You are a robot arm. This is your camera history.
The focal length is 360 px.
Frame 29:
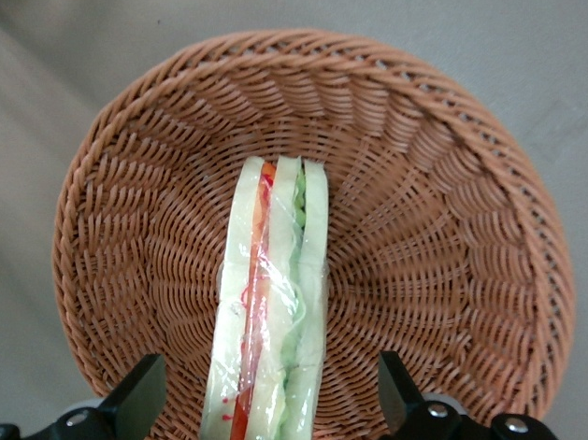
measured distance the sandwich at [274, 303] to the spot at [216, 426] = 0.054 m
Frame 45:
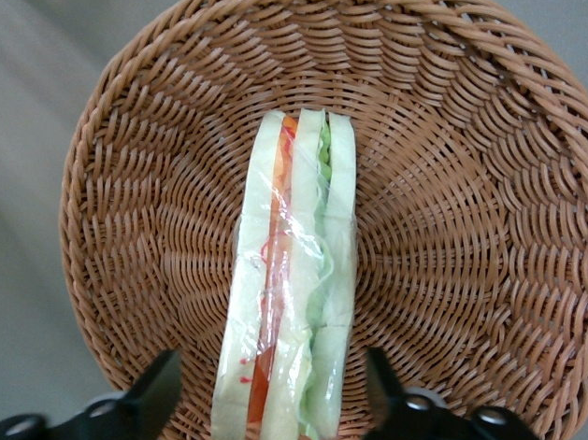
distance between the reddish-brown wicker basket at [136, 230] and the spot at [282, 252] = 0.137 m
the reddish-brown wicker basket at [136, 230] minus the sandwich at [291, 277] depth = 0.098 m
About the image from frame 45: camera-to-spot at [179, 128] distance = 0.228 m
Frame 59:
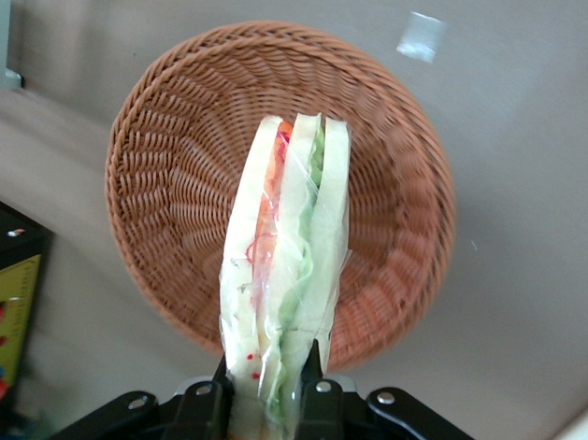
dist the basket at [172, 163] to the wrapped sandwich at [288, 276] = 0.253 m
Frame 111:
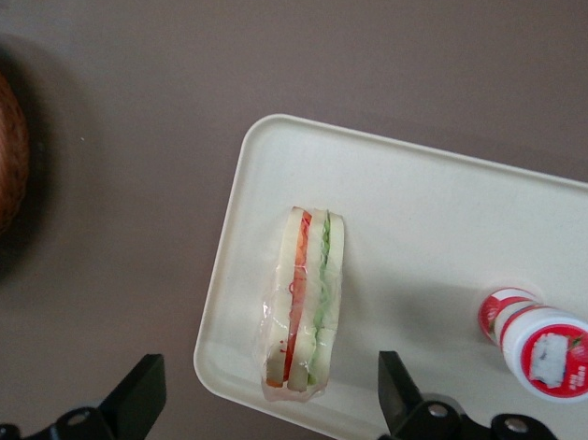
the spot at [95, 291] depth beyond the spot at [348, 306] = 0.054 m
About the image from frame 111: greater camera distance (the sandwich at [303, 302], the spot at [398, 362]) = The sandwich at [303, 302]
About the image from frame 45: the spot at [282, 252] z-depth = 0.150 m
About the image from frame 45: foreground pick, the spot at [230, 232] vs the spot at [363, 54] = The spot at [363, 54]
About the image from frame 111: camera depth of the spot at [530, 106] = 0.285 m
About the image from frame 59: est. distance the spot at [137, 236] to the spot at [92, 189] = 0.099 m
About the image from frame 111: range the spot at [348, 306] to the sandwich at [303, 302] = 0.085 m
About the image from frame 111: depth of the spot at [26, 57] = 0.371 m
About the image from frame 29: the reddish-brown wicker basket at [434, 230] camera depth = 0.219 m
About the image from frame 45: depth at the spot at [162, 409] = 0.124 m
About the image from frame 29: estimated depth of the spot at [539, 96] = 0.206 m
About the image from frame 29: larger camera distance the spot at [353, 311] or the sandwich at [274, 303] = The spot at [353, 311]
